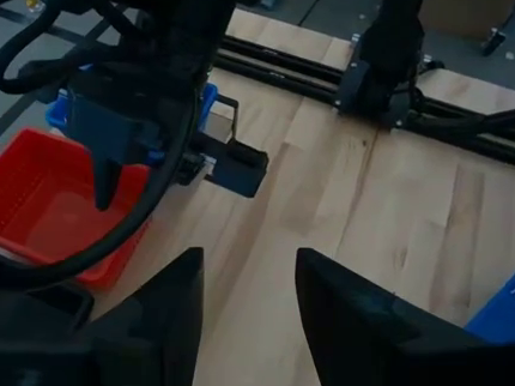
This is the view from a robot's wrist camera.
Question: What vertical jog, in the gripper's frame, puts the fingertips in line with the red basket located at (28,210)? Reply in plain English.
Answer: It's 8.8 centimetres down.

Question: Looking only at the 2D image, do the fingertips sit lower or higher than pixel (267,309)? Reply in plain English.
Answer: The fingertips are higher in the 2D image.

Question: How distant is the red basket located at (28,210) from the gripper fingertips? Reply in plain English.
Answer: Something like 35.3 centimetres.

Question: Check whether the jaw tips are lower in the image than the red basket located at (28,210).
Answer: Yes.

